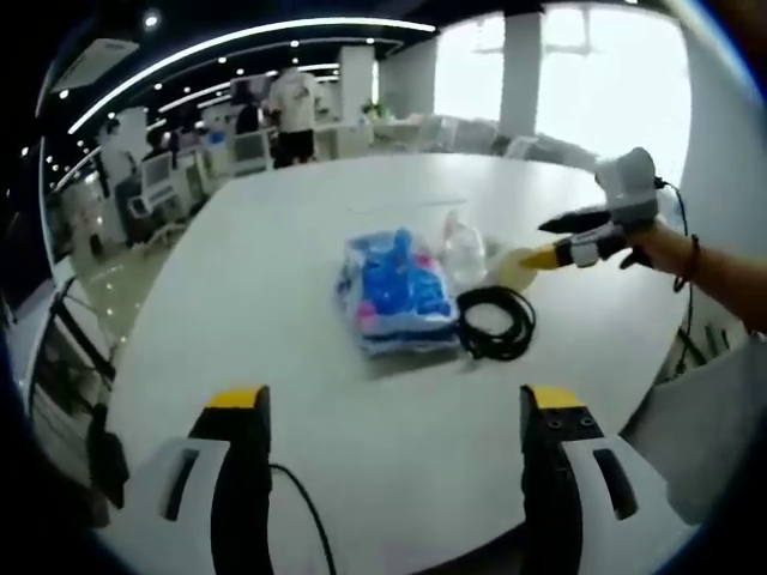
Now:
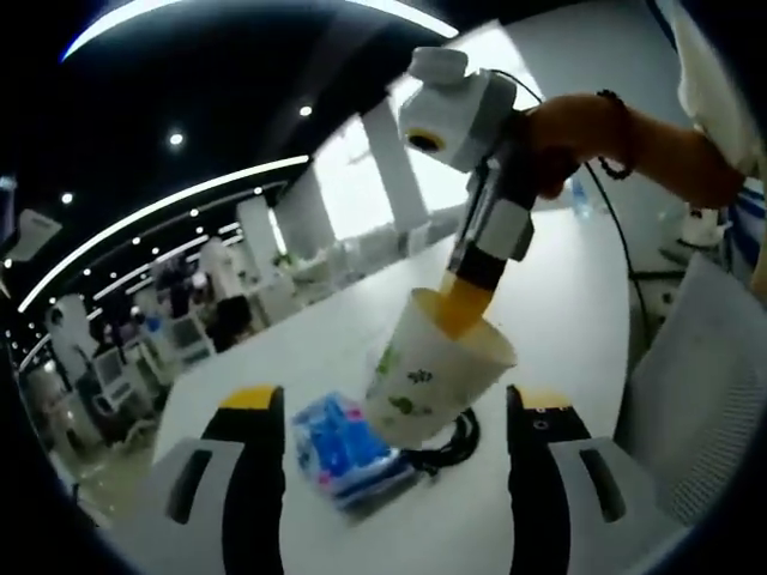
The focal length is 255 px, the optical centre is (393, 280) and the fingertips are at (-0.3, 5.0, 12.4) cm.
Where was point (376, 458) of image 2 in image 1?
[434, 312]
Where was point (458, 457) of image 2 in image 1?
[502, 355]
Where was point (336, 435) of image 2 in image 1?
[397, 271]
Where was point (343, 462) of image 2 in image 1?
[397, 301]
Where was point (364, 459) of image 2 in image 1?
[422, 308]
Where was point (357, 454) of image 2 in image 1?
[418, 298]
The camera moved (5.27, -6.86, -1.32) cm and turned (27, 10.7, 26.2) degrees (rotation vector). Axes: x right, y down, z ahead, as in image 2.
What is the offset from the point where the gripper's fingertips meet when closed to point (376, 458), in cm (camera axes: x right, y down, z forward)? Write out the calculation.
In image 1: (434, 312)
Lens distortion: too large to triangulate
Depth by eye: about 23.4 cm
Right of the camera: about -1.9 cm
Down from the camera: about 19.8 cm
From the fingertips = (right, down, depth) - fingertips = (-1.9, 19.8, 23.4) - (-0.3, 5.0, 12.4) = (-1.6, 14.8, 11.0) cm
Between the fingers? no
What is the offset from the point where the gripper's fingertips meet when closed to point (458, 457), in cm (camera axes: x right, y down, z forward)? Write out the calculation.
In image 1: (502, 355)
Lens distortion: significant, but it mostly cancels in the depth
Corrected for the turn = (502, 355) rotated by (-27, -10.7, -26.2) degrees = (522, 439)
Shift in x = 522 - 458 = 64 px
Pixels from centre = 522 - 393 = 129 px
Depth = (focal length * move right - pixels from centre * move ahead) / shift = (255 * 5.27 - 129 * (-1.32)) / 64 = (1343.85 - (-170.28)) / 64 = 1514.13 / 64 = 23.7 cm
Right of the camera: about 7.5 cm
Down from the camera: about 20.5 cm
From the fingertips = (right, down, depth) - fingertips = (7.5, 20.5, 23.7) - (-0.3, 5.0, 12.4) = (7.8, 15.5, 11.3) cm
Between the fingers? no
